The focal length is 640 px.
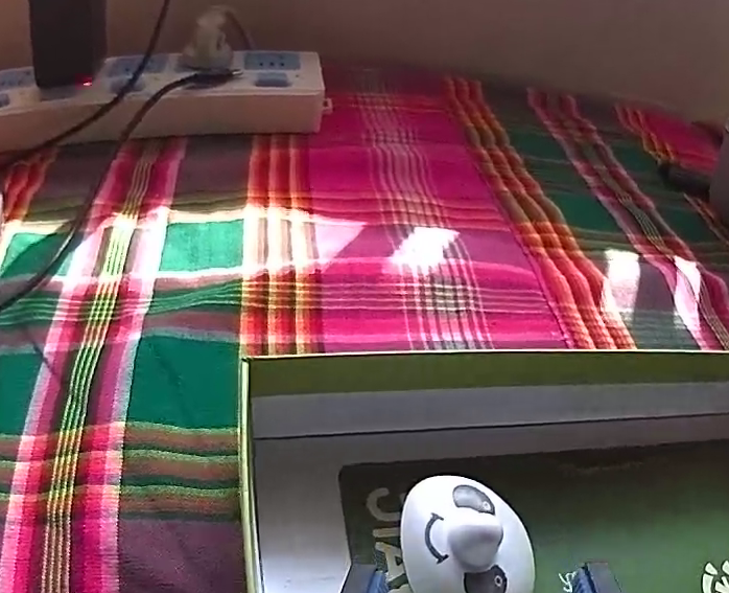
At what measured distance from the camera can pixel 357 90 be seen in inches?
16.53

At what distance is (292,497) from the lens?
0.179 meters

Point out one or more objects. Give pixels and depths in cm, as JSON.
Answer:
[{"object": "white panda toy", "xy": [467, 569], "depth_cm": 14.4}, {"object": "shallow box", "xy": [540, 370], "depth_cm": 19.1}]

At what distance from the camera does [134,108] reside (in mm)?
333

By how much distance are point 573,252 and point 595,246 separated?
1.8 cm

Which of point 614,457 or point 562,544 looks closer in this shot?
point 562,544

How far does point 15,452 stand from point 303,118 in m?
0.238

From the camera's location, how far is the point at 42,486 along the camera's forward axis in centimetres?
17.4

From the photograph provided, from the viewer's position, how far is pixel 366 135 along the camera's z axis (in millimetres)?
369

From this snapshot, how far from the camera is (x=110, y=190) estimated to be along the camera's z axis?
0.299 meters

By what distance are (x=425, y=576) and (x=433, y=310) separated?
0.410 ft

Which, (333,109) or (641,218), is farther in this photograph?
(333,109)

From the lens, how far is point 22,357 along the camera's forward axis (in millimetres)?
213

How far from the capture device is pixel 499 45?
462 millimetres

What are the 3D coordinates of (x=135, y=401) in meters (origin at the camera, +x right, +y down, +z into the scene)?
(-0.075, 0.031, 0.199)

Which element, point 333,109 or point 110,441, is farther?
point 333,109

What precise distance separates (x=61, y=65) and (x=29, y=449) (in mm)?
245

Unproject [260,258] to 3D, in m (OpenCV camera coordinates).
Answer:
(-0.043, -0.016, 0.263)
